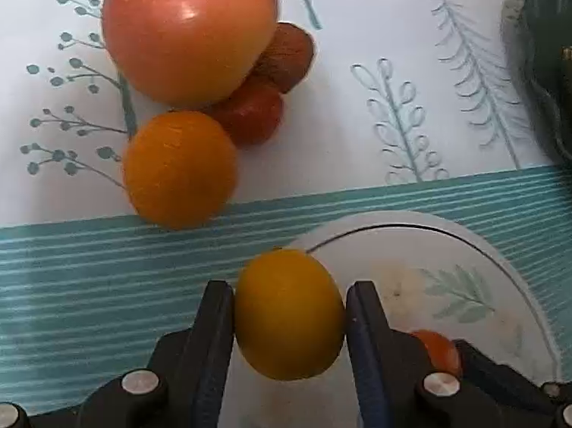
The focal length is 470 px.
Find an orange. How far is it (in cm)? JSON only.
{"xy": [181, 162], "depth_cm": 14.2}
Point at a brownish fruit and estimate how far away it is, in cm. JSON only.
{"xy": [287, 60], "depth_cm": 18.4}
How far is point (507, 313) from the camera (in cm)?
21.1
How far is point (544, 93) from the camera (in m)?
0.249
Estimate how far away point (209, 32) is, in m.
0.145
